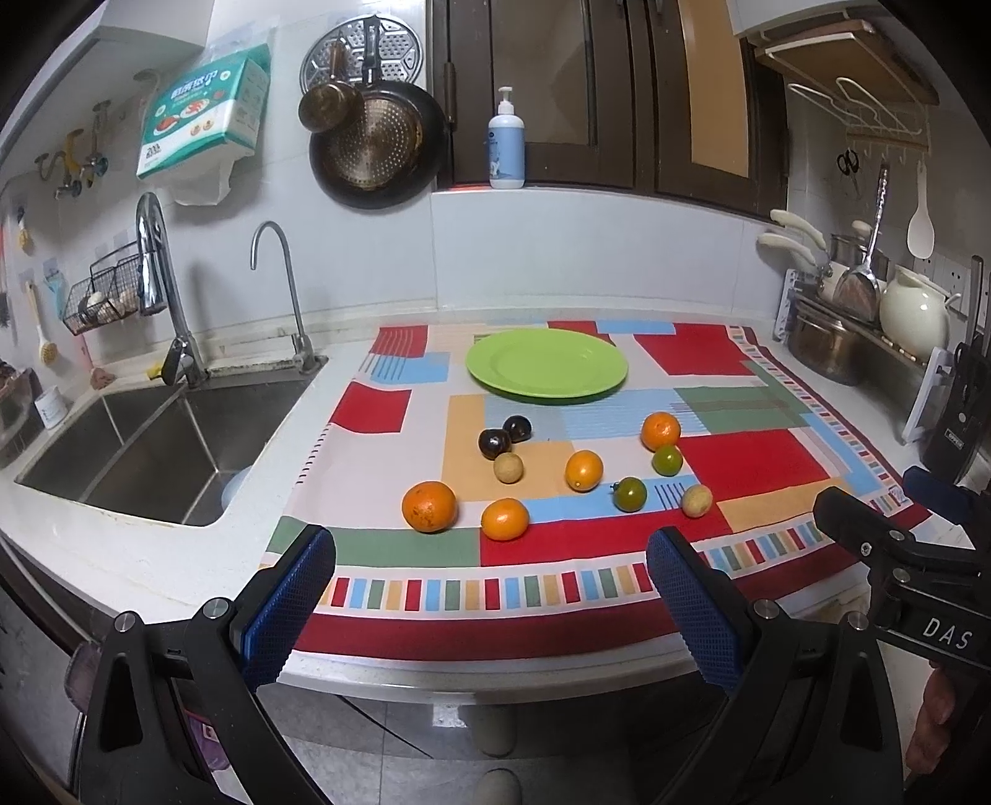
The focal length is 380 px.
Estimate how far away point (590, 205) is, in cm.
54.6
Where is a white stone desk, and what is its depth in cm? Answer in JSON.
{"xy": [185, 557], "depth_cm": 24.0}
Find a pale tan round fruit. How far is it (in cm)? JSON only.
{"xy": [508, 467], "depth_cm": 32.2}
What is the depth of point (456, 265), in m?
0.60
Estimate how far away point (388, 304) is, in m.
0.63
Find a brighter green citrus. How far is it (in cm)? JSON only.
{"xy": [667, 460], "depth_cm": 32.1}
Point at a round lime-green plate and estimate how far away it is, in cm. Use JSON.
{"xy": [545, 365], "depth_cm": 52.1}
